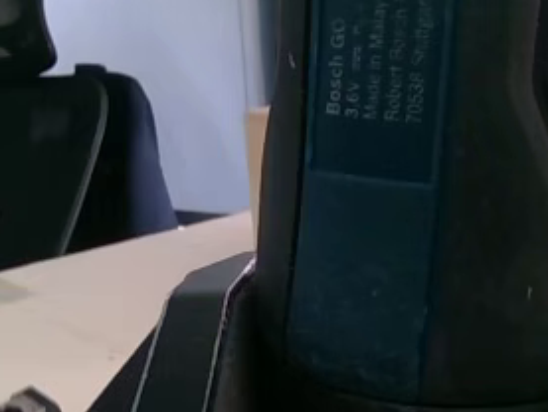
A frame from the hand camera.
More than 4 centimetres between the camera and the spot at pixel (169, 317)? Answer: Yes
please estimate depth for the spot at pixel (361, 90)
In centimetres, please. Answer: 7
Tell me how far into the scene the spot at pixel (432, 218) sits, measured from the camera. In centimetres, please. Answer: 7
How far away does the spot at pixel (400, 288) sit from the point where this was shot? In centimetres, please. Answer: 7
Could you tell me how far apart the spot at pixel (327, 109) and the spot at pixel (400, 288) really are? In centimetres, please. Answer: 2
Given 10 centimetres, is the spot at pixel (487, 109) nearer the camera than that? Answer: Yes
